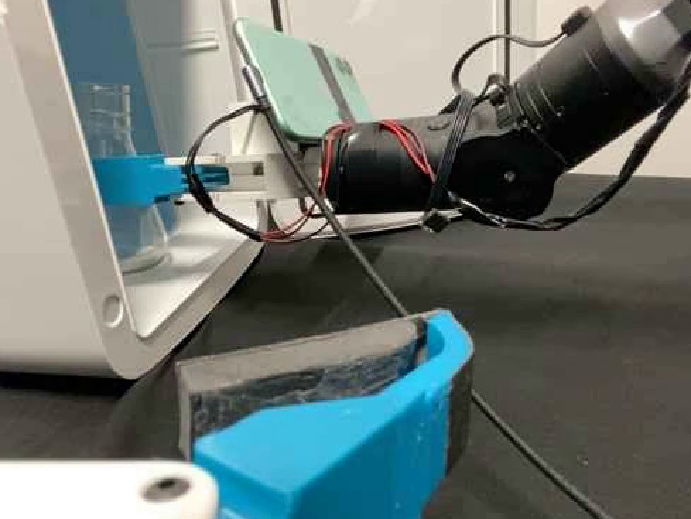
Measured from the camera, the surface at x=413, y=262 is 53.5 cm away.
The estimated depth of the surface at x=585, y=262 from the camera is 50.1 cm.
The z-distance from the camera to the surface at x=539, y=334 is 41.0 cm.
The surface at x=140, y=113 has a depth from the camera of 54.0 cm.
